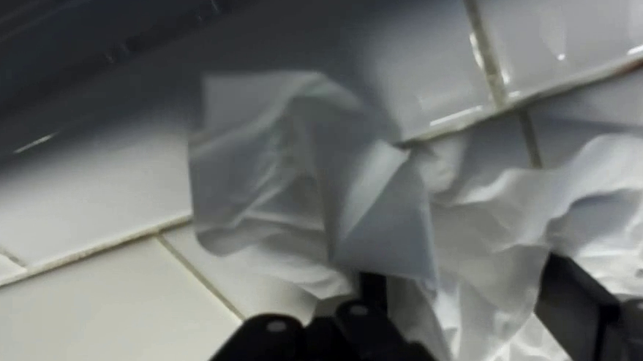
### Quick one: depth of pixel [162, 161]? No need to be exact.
0.14 m.

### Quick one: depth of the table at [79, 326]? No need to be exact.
0.20 m.

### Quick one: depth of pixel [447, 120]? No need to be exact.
0.13 m.

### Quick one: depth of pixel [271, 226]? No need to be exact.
0.14 m.

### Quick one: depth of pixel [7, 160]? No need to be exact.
0.15 m.

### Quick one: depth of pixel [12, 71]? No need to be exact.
0.28 m.

